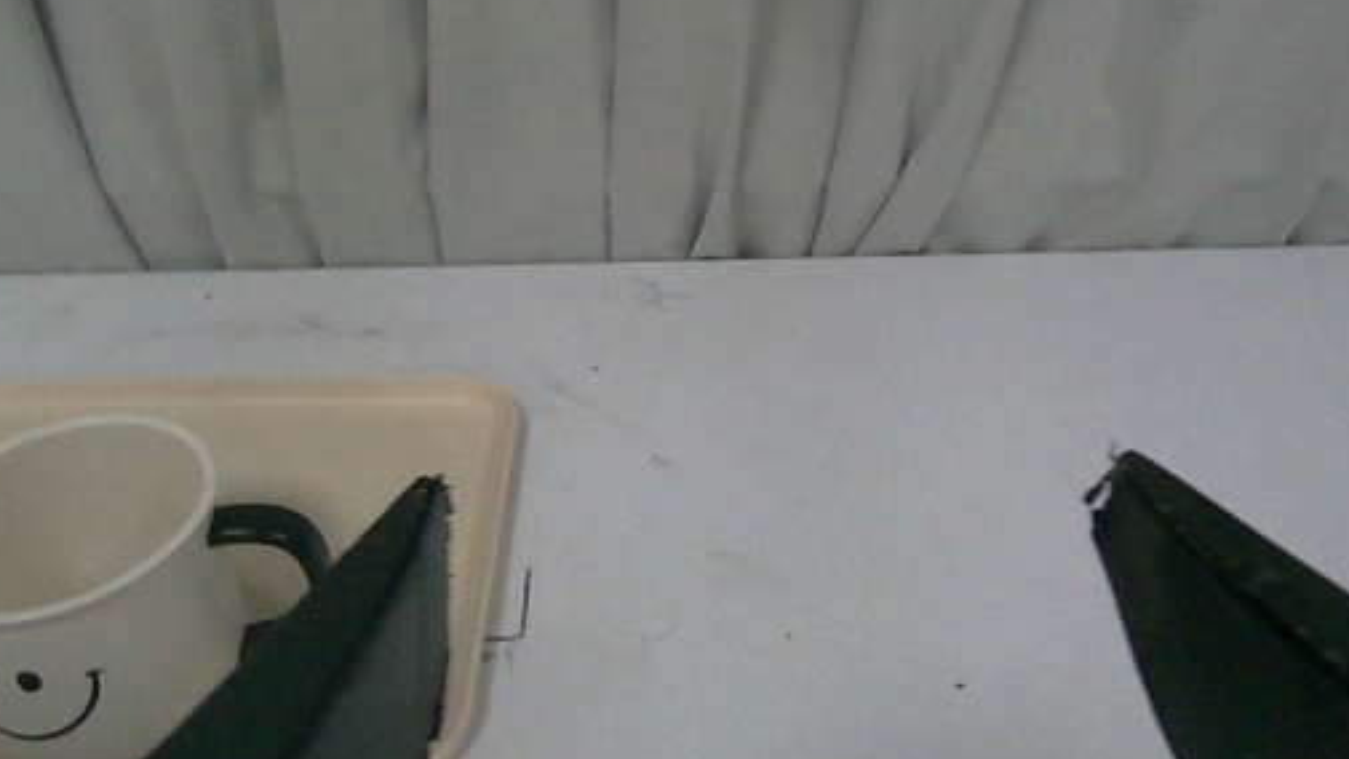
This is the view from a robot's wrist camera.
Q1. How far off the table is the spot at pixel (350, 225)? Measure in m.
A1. 0.035 metres.

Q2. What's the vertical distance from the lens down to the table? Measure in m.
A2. 0.337 metres.

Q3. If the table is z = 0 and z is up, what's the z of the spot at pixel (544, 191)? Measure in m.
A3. 0.056 metres.

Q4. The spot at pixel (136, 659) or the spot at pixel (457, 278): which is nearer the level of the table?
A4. The spot at pixel (457, 278).

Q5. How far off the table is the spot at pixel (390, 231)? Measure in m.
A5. 0.029 metres.

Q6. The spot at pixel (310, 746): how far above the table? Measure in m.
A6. 0.275 metres.

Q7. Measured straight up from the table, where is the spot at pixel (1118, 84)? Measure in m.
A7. 0.118 metres.

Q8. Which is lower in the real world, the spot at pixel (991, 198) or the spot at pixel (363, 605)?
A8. The spot at pixel (991, 198).

